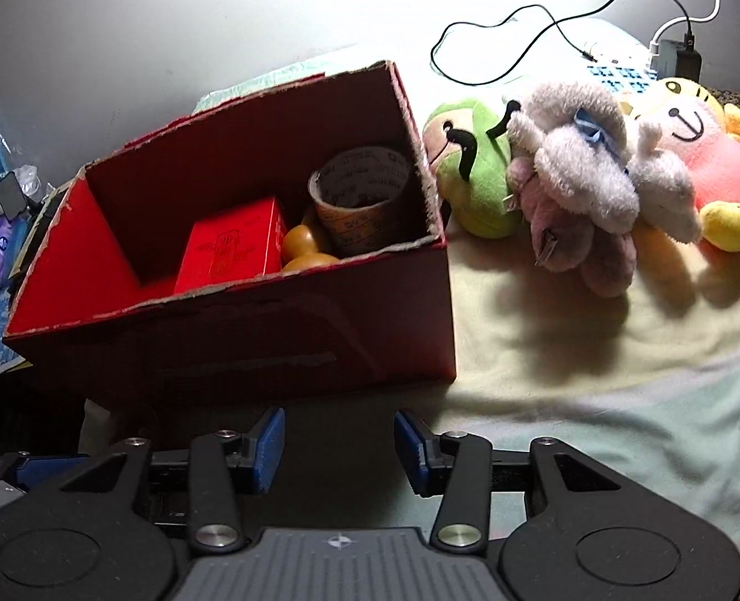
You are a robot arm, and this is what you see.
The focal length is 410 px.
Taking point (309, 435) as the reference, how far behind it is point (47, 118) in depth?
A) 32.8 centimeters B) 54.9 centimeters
A) 32.8 centimeters
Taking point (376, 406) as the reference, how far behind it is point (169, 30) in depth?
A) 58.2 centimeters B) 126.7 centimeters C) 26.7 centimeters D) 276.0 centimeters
C) 26.7 centimeters
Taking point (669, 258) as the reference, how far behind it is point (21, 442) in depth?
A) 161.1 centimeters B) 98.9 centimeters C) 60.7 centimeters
C) 60.7 centimeters
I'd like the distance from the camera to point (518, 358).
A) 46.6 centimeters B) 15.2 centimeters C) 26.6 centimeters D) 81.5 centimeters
C) 26.6 centimeters
